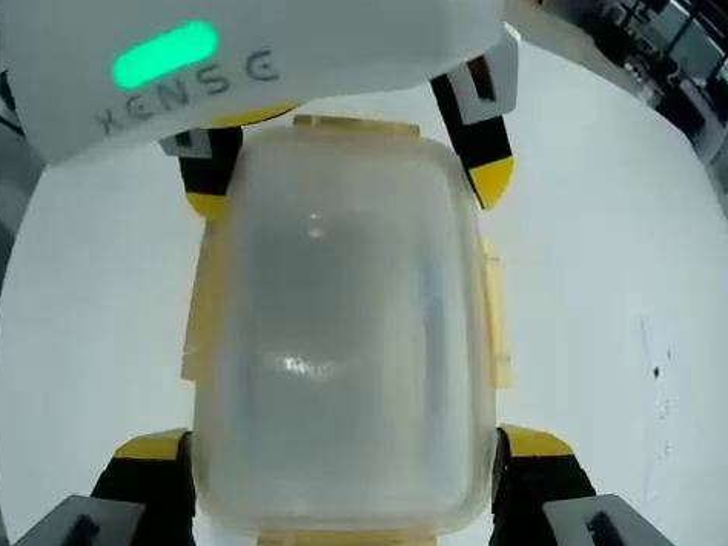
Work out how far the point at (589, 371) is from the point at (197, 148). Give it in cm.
28.3 cm

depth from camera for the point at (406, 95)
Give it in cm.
27.0 cm

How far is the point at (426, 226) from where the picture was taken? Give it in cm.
12.5 cm

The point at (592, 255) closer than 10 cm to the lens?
no

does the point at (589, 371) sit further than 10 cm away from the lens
yes

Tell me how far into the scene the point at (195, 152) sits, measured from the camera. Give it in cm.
11.1 cm

